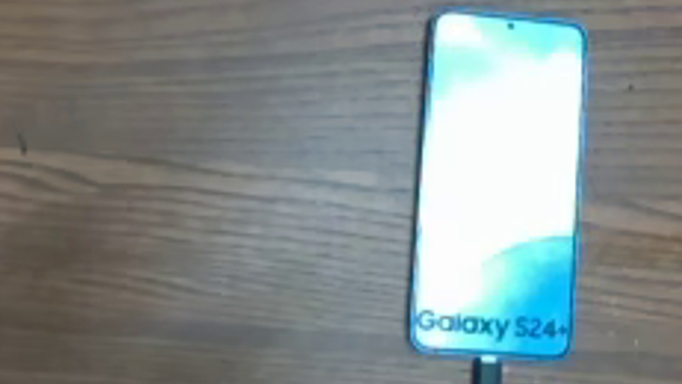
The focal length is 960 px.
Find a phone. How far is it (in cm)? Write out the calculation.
Pixel: (503, 104)
Endpoints: (489, 356), (508, 17)
Apparent span = sqrt((508 - 489)^2 + (356 - 17)^2) = 340 px
Actual span ≈ 15.7 cm
Depth = focal length * actual span / apparent span = 960 * 15.7 / 340 = 44.3 cm
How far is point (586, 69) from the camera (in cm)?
45.8
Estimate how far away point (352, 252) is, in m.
0.442
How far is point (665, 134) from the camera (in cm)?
46.3
